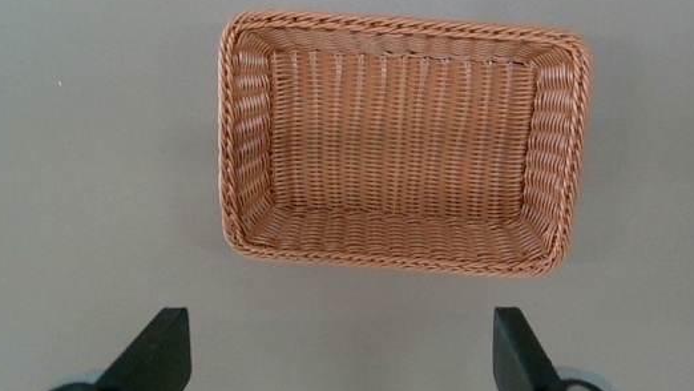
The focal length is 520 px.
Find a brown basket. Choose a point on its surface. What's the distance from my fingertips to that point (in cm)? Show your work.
Where the fingertips would meet: at (342, 319), depth ~ 16.4 cm
Brown basket: at (390, 141), depth ~ 54.4 cm
Forward = object depth - fingertip depth = 54.4 - 16.4 = 38.0 cm
Right of the fingertips ~ 2.6 cm
Down from the fingertips ~ -4.4 cm
Total distance = sqrt(forward**2 + right**2 + down**2) = sqrt(38.0**2 + 2.6**2 + (-4.4)**2) = 38.3 cm
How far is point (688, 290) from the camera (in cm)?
57.3
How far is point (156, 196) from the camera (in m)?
0.57
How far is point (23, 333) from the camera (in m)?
0.60
